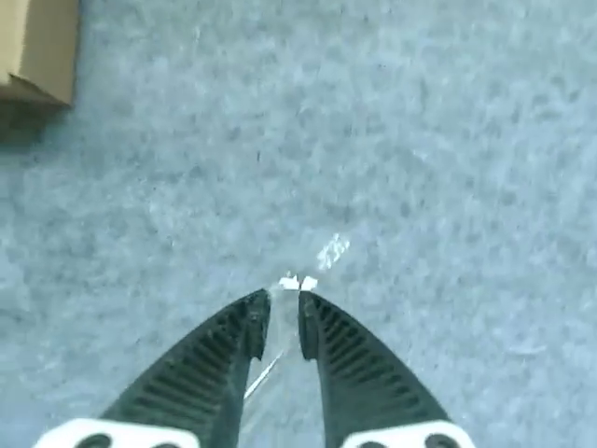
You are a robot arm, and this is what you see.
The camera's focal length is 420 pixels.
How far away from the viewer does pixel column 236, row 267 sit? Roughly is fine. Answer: 20 centimetres from the camera.
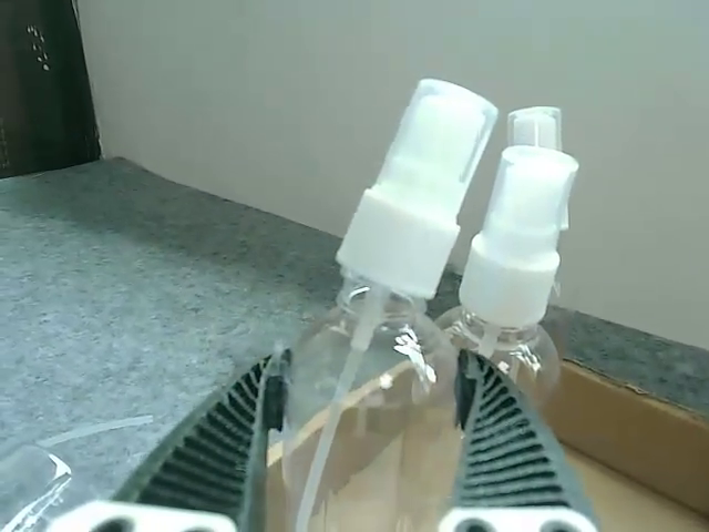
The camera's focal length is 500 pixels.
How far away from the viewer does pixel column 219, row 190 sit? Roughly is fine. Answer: 51 centimetres from the camera.
